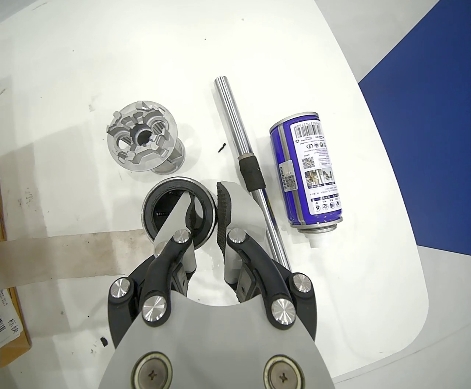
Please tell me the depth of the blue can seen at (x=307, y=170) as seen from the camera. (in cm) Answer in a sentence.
From the lens, the blue can seen at (x=307, y=170) is about 13.6 centimeters away.
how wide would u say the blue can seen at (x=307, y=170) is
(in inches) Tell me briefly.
The blue can seen at (x=307, y=170) measures 1.7 inches across.
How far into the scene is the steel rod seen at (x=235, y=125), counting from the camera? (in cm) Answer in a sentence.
The depth of the steel rod seen at (x=235, y=125) is 17.3 centimeters.
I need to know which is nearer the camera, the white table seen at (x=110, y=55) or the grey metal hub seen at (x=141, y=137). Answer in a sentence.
In this photo, of the white table seen at (x=110, y=55) and the grey metal hub seen at (x=141, y=137), the one closer to the camera is the grey metal hub.
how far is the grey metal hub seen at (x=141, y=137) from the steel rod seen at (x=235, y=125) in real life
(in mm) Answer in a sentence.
In the real scene, the steel rod seen at (x=235, y=125) and the grey metal hub seen at (x=141, y=137) are separated by 86 millimeters, point to point.
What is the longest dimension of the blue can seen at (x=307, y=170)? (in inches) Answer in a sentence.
The longest side of the blue can seen at (x=307, y=170) is approximately 3.8 inches.
